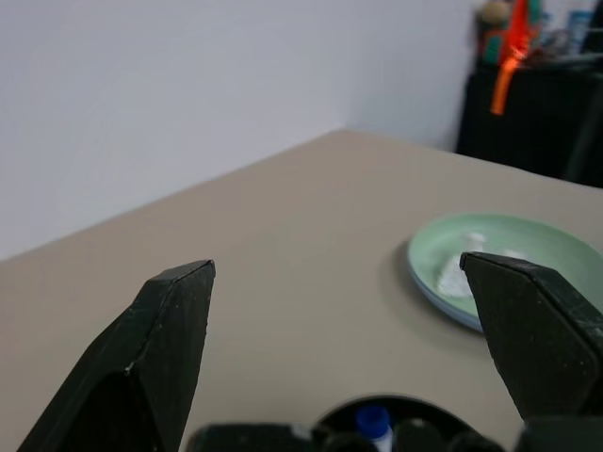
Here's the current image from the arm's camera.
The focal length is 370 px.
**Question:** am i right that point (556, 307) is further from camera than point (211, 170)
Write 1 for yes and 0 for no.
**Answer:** 0

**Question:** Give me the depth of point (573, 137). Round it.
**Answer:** Roughly 110 centimetres from the viewpoint.

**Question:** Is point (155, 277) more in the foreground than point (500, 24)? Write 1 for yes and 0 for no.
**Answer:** 1

